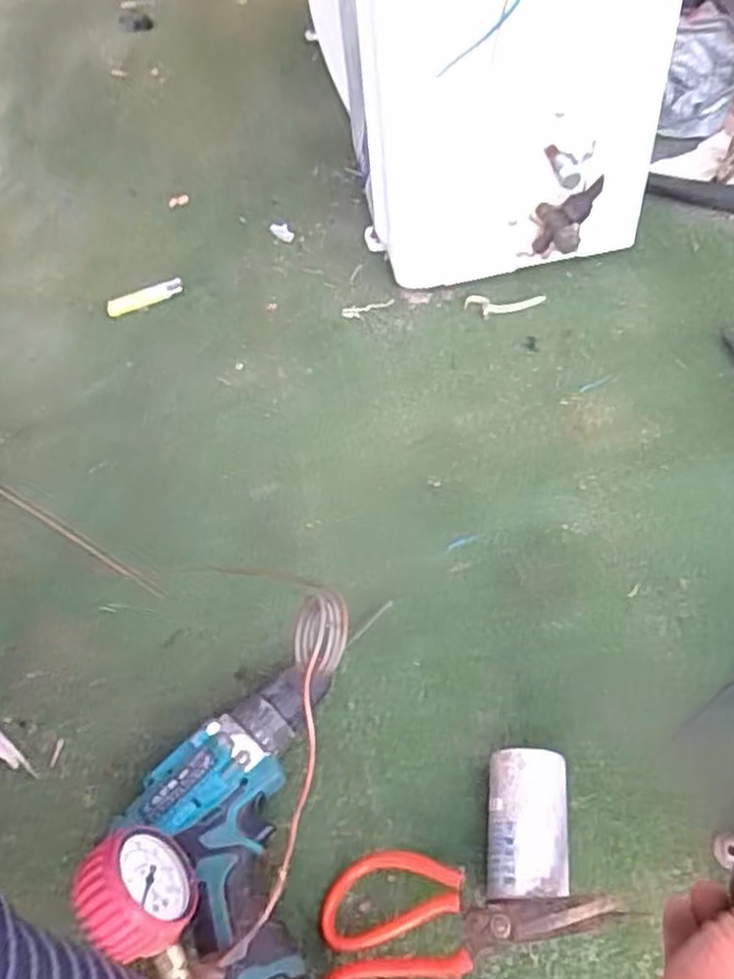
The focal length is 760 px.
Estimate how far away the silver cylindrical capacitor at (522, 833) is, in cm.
48.0
